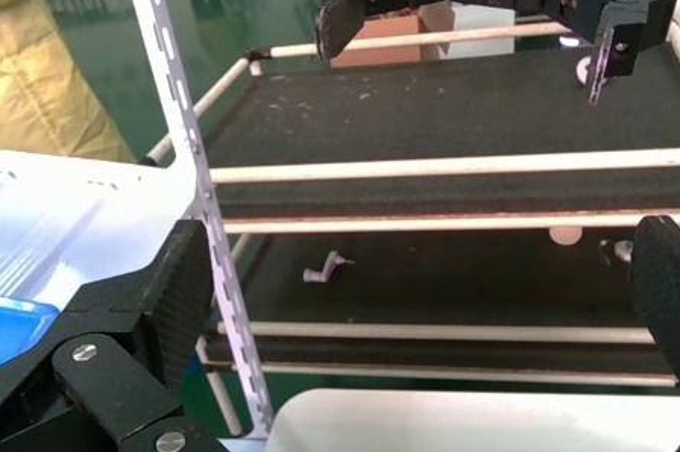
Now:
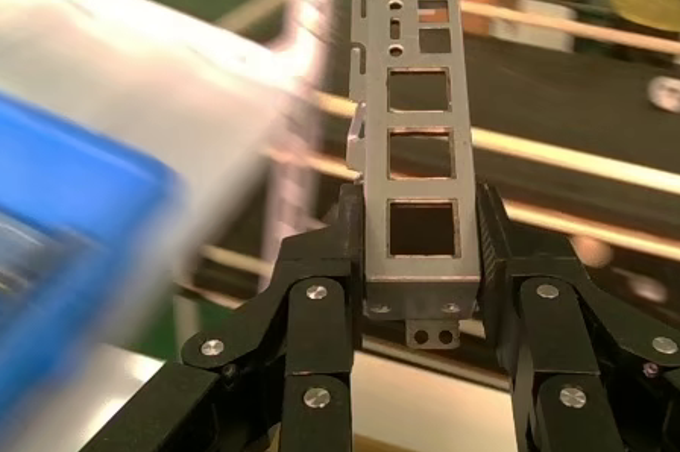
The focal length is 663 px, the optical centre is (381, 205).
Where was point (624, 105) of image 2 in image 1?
[554, 92]
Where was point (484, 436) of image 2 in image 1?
[434, 433]
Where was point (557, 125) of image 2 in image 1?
[487, 130]
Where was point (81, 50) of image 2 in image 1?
[12, 209]
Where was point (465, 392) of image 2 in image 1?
[414, 399]
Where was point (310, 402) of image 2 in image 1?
on the gripper
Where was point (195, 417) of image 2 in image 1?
on the gripper
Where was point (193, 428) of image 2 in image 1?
on the gripper
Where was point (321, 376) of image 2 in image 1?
on the gripper
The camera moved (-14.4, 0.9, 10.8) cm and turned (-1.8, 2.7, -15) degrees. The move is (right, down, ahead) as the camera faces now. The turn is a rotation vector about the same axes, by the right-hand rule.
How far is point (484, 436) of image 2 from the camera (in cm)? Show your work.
In image 1: (434, 433)
Lens distortion: small
Corrected for the turn = (434, 433) rotated by (1.8, -2.7, 15) degrees = (345, 412)
Disparity in x = 345 - 484 = -139 px
Pixels from centre = 345 - 381 = -36 px
Depth = (focal length * move right - pixels from centre * move ahead) / disparity = (663 * (-14.4) - (-36) * 10.8) / (-139) = (-9547.2 - (-388.8)) / (-139) = -9158.4 / (-139) = 65.9 cm
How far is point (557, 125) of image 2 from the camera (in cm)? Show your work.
In image 1: (487, 130)
Lens distortion: small
Corrected for the turn = (487, 130) rotated by (1.8, -2.7, 15) degrees = (474, 136)
Disparity in x = 474 - 557 = -83 px
Pixels from centre = 474 - 381 = 93 px
Depth = (focal length * move right - pixels from centre * move ahead) / disparity = (663 * (-14.4) - 93 * 10.8) / (-83) = (-9547.2 - 1004.4) / (-83) = -10551.6 / (-83) = 127.1 cm
